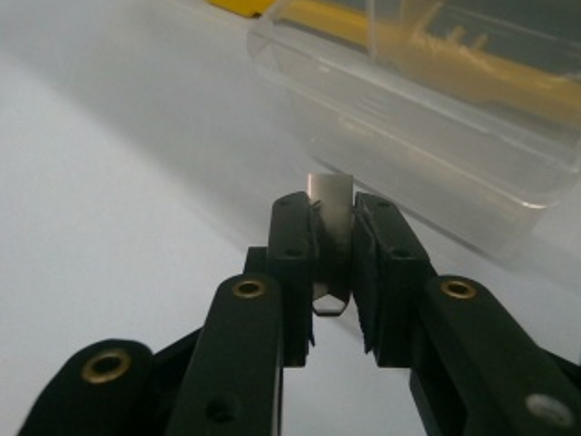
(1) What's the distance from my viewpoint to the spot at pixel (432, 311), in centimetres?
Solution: about 6.8 cm
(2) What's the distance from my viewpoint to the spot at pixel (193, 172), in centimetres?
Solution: about 24.9 cm
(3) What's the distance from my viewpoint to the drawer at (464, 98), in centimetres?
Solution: about 23.4 cm
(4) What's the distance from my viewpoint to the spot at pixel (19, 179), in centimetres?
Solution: about 27.0 cm
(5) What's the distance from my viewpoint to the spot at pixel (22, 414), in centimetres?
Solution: about 19.1 cm
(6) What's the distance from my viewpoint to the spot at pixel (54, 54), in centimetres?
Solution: about 33.9 cm
